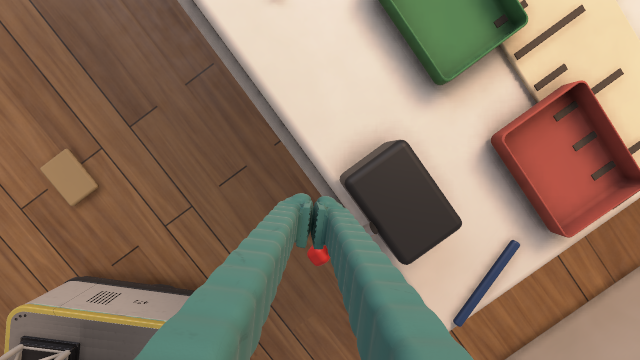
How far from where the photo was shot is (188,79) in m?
1.097

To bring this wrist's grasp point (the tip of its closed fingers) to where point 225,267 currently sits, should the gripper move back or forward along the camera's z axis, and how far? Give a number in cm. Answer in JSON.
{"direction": "back", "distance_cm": 17.5}

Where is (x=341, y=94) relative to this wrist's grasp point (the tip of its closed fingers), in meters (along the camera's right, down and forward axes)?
(0.038, -0.157, 0.110)

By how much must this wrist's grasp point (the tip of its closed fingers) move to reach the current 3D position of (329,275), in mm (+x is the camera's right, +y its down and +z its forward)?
(46, 337, 877)

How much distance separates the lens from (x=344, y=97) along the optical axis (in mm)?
410

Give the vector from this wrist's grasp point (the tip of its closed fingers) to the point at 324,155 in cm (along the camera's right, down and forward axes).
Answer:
(1.4, -7.4, 11.6)

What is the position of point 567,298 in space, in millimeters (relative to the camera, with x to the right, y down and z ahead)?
(1005, 481, 1212)

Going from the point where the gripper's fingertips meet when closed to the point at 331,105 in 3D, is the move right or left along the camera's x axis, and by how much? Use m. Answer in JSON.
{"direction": "right", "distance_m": 0.024}

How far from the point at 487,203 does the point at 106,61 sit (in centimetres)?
129.5

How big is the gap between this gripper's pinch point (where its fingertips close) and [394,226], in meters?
0.106

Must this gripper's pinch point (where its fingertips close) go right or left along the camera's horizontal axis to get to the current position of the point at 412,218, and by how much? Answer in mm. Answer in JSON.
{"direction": "right", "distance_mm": 115}

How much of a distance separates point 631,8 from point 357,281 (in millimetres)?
567

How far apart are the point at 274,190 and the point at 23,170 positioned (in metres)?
0.932

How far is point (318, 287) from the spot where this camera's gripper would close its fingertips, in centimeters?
96.0

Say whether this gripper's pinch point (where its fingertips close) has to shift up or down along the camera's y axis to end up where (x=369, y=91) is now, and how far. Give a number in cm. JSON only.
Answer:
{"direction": "up", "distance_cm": 16.2}

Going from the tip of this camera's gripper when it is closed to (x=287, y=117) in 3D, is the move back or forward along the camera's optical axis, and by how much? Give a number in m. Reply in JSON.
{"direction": "forward", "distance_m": 0.112}

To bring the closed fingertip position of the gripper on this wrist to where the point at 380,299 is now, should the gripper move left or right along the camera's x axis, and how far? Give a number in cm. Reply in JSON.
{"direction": "right", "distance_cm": 3.2}

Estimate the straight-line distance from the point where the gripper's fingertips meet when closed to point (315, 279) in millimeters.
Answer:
945

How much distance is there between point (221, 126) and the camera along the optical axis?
3.659 feet

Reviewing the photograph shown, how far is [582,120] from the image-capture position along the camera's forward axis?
413 millimetres
